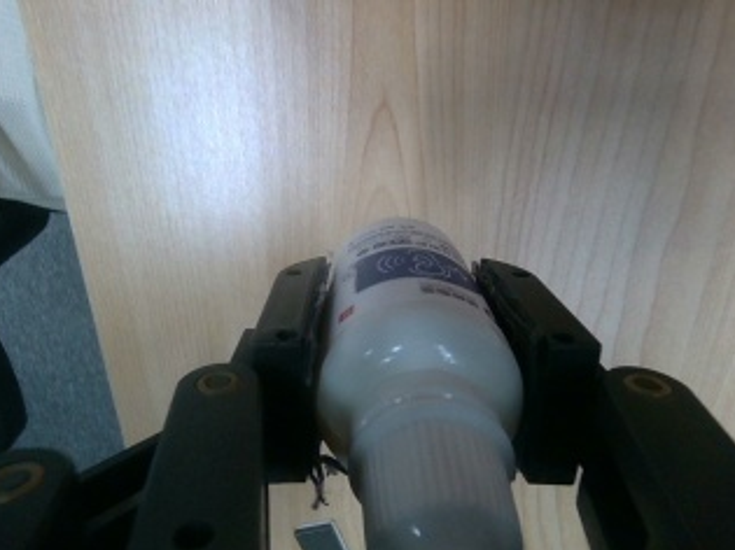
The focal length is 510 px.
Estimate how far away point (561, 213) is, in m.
0.193
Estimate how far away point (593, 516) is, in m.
0.072
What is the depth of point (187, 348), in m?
0.224
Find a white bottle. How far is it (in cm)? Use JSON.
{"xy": [418, 383], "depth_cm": 6.9}
